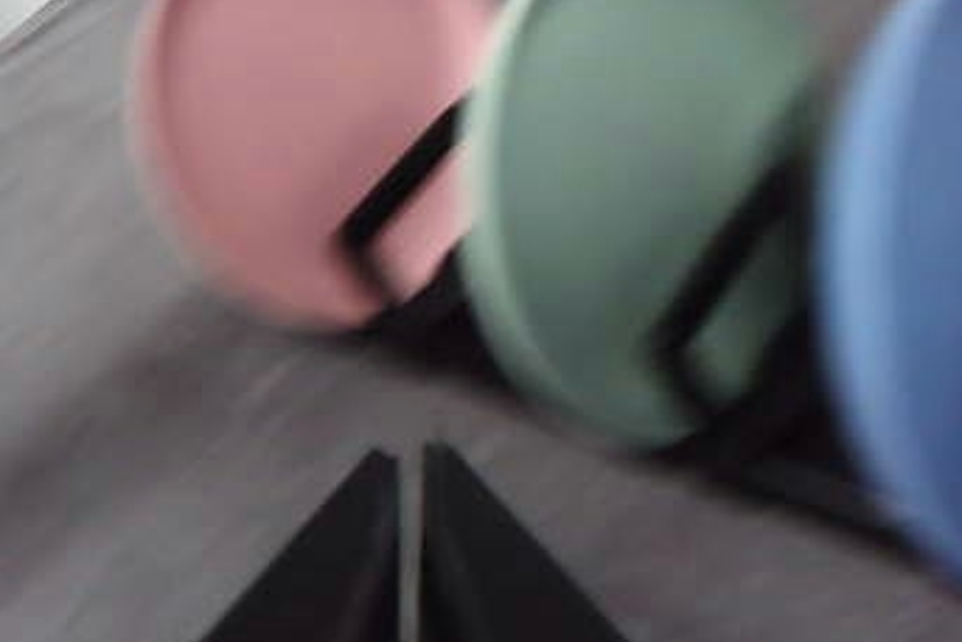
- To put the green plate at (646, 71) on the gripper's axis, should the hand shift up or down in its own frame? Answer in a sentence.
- You'd move down.
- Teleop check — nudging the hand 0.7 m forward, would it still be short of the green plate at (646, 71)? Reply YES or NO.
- NO
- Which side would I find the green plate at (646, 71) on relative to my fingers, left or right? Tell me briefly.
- Should be right.
